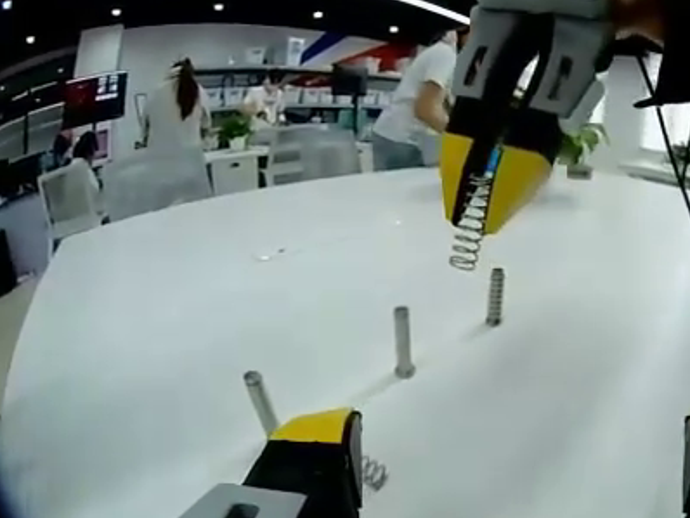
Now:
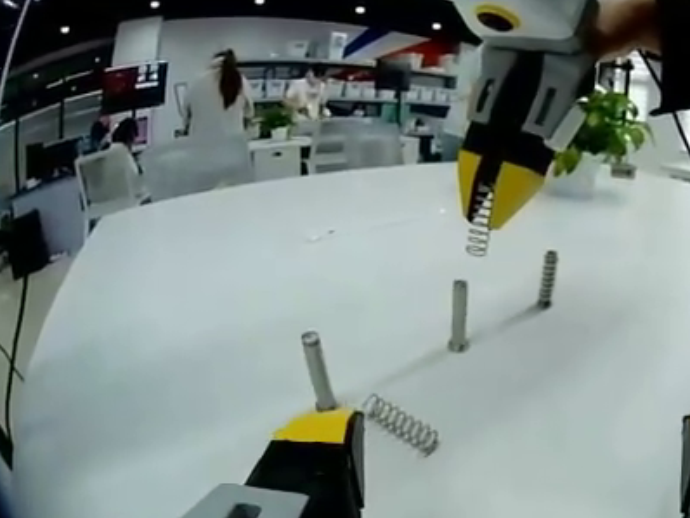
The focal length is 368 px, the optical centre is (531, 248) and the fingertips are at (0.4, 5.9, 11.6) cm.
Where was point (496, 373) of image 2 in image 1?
[449, 396]
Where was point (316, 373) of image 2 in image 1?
[262, 411]
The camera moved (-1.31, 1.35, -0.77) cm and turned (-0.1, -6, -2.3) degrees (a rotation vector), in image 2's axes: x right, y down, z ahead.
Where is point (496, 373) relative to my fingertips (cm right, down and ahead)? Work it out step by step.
Match in image 1: (449, 396)
Lens distortion: too large to triangulate
Depth: about 26.4 cm
Right of the camera: about -2.6 cm
Down from the camera: about 9.4 cm
Offset = (right, down, depth) - fingertips = (-2.6, 9.4, 26.4) - (0.4, 5.9, 11.6) = (-3.0, 3.5, 14.8) cm
If I closed now, would that point be between the fingertips? no
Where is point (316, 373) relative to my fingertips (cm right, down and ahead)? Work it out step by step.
Match in image 1: (262, 411)
Lens distortion: too large to triangulate
Depth: about 18.2 cm
Right of the camera: about -12.7 cm
Down from the camera: about 7.4 cm
Offset = (right, down, depth) - fingertips = (-12.7, 7.4, 18.2) - (0.4, 5.9, 11.6) = (-13.1, 1.5, 6.6) cm
If I closed now, would that point be between the fingertips? no
